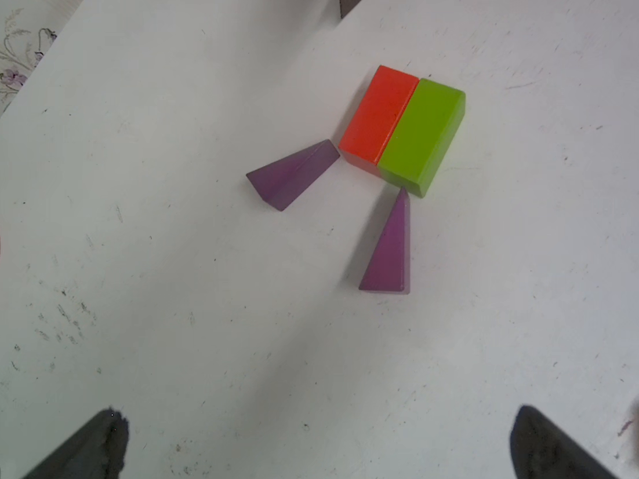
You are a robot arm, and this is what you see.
Q1. If I wanted my jaws lined up with the green brick, how far would I slide sideways, in millimetres?
A1. My estimate is 64 mm right.

Q2. how far forward along the gripper's axis is the green brick relative to the finger tips
Give it in millimetres.
A2. 166 mm along the approach axis.

Q3. how far up or down should you move the gripper, in its own frame, to line up on the green brick, in millimetres?
A3. Target offset 17 mm up.

